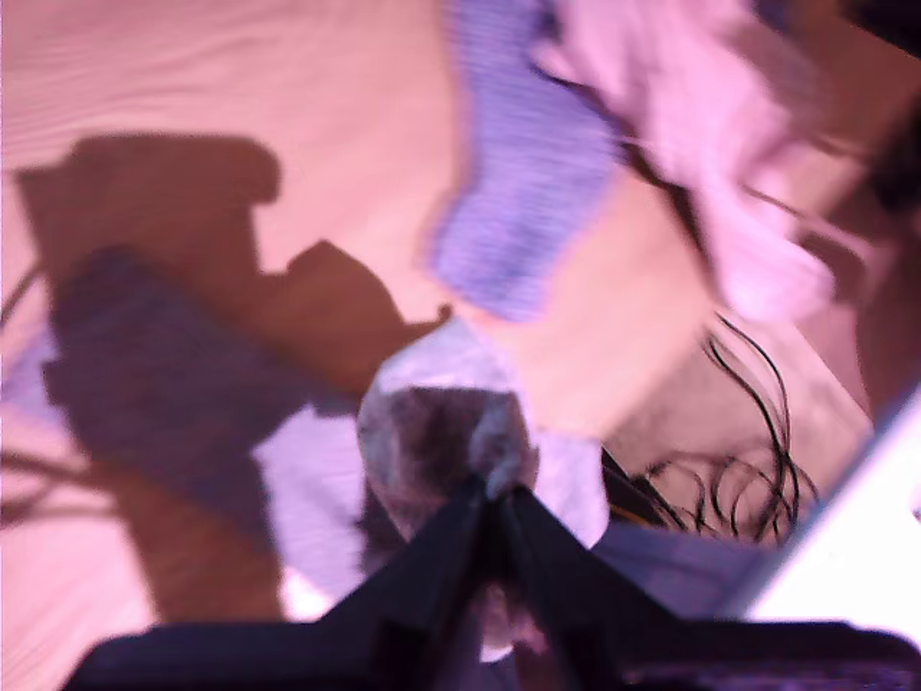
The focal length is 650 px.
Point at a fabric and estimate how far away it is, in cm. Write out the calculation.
Position in the image: (544, 154)
Edges: (470, 157), (617, 165)
Apparent size = sqrt((617 - 470)^2 + (165 - 157)^2) = 147 px
Actual size ≈ 8.9 cm
Depth = focal length * actual size / apparent size = 650 * 8.9 / 147 = 39.4 cm
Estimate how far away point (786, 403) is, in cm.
137.9
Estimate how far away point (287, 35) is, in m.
0.344
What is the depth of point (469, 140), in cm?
36.4
